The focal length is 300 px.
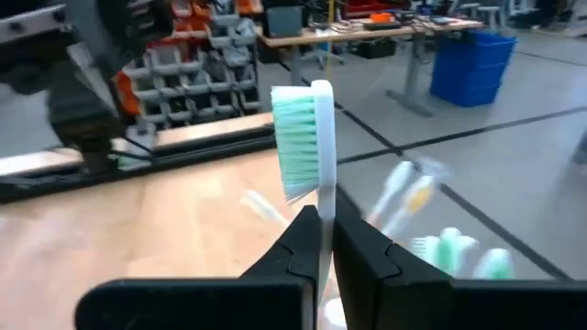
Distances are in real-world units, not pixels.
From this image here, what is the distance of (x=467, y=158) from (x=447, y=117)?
684 millimetres

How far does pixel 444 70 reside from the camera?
9.281 feet

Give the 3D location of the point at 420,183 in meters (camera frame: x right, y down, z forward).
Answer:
(0.102, 0.015, 0.238)

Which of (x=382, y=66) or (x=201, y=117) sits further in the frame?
(x=382, y=66)

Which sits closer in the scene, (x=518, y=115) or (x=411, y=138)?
(x=411, y=138)

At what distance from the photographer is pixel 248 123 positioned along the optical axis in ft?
2.300

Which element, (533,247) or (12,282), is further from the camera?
(533,247)

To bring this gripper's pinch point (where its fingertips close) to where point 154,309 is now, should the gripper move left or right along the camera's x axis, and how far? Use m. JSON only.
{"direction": "left", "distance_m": 0.027}

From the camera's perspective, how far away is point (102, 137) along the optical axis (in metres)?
0.502

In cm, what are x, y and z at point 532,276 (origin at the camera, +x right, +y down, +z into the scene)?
(102.4, 47.7, 124.9)

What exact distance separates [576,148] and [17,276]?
9.628ft

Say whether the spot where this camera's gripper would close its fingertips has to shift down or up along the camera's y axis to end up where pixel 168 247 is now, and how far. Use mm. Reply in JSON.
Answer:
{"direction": "down", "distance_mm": 94}

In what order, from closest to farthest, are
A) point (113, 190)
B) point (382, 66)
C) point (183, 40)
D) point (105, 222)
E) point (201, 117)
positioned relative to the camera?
point (105, 222)
point (113, 190)
point (183, 40)
point (201, 117)
point (382, 66)

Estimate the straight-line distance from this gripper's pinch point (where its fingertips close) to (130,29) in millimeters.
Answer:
178

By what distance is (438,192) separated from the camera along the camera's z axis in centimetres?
173.7

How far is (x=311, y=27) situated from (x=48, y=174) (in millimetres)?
2149

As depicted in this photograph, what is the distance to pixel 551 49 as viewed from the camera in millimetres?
4325

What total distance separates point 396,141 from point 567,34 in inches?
198.66

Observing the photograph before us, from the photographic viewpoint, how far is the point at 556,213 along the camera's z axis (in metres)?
1.556

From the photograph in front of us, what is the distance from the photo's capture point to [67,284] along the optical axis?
35.8 centimetres

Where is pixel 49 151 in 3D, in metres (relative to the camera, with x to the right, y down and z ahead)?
(-0.527, -0.030, 0.622)

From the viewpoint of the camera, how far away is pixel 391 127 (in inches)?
97.28

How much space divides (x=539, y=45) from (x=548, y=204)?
4.311 metres

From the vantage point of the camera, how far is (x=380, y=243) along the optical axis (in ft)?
0.239

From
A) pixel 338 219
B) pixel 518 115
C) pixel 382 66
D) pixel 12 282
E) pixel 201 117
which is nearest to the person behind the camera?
pixel 338 219

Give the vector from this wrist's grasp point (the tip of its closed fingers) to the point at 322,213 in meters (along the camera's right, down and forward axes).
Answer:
(-0.002, -0.004, -0.016)

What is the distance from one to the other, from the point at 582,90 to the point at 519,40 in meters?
2.433
